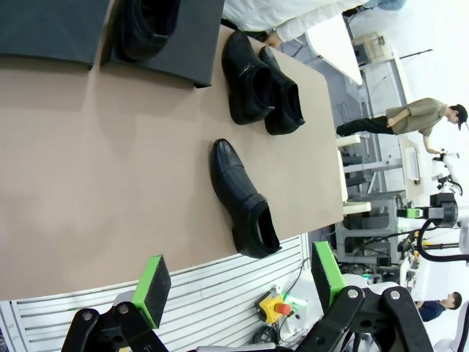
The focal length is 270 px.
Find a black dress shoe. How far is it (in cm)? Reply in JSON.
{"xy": [256, 241], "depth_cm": 53.4}
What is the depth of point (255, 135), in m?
0.68
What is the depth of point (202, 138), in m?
0.57
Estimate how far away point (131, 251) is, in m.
0.43
